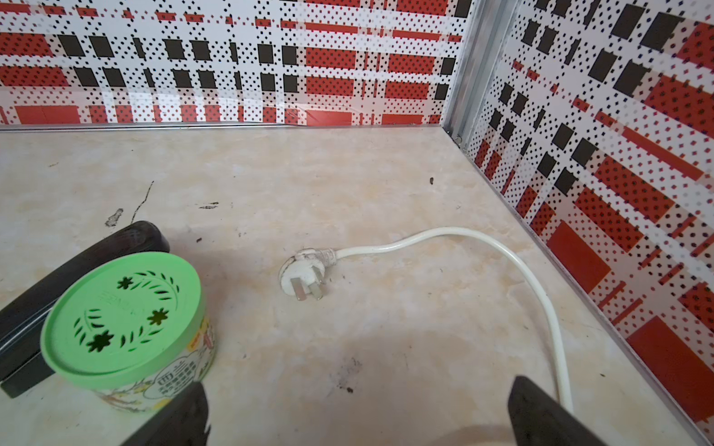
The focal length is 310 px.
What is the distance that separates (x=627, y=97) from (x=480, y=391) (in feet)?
0.887

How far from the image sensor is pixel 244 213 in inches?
11.03

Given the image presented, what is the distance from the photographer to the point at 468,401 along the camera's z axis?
187 mm

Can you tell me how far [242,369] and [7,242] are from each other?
0.709ft

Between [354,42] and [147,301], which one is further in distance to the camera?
[354,42]

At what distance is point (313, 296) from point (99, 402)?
131 millimetres

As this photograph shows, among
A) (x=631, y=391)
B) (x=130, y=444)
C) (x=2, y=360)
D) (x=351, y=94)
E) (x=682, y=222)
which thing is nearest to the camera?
(x=130, y=444)

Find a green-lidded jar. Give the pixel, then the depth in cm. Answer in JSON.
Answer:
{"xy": [125, 319], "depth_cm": 14.9}

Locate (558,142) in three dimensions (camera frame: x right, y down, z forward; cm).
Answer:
(22.2, -8.3, 34.0)

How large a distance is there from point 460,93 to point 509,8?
106 millimetres

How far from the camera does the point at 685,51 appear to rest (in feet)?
0.759

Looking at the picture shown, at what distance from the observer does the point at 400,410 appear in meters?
0.179

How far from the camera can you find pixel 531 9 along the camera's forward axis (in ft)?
1.188

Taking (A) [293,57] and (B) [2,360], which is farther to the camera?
(A) [293,57]

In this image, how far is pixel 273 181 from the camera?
0.320m

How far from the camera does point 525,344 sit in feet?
0.714

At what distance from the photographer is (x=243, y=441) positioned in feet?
0.526

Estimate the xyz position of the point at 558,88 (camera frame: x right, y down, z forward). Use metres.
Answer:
(0.220, -0.137, 0.336)
